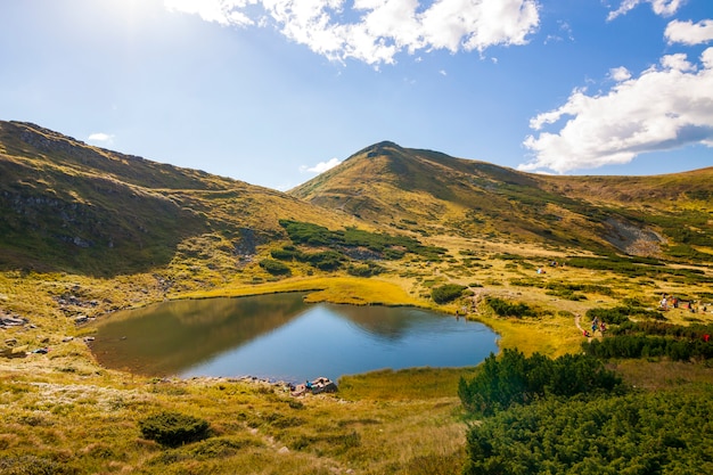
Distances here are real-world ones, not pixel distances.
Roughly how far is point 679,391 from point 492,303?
49641 millimetres

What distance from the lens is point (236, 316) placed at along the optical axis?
72.4 metres

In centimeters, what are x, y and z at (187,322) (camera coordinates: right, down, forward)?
(-3082, 1557, 6594)

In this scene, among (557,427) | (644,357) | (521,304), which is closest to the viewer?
(557,427)

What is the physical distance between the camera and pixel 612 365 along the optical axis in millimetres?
31422

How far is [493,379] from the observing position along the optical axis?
2317 cm

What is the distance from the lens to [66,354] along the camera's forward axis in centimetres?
4525

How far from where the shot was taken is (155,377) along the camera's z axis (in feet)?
134

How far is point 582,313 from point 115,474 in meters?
65.2

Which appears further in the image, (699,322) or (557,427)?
(699,322)

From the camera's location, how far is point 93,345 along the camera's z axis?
170 feet

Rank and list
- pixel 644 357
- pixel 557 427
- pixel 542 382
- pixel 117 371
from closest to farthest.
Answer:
pixel 557 427, pixel 542 382, pixel 644 357, pixel 117 371

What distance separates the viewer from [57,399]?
84.1ft

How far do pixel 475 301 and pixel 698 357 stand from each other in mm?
41997

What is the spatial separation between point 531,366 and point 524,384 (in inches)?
77.3

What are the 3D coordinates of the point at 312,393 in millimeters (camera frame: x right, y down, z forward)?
(-4632, 16482, 38219)

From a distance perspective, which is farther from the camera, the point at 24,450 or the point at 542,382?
the point at 542,382

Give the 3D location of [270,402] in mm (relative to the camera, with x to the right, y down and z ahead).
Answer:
(-7791, 14963, 32781)

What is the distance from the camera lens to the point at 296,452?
20781mm

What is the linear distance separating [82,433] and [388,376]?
3032 centimetres

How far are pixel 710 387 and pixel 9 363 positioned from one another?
193 feet

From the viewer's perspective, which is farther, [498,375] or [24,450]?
[498,375]

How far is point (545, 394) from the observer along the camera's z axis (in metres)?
21.3
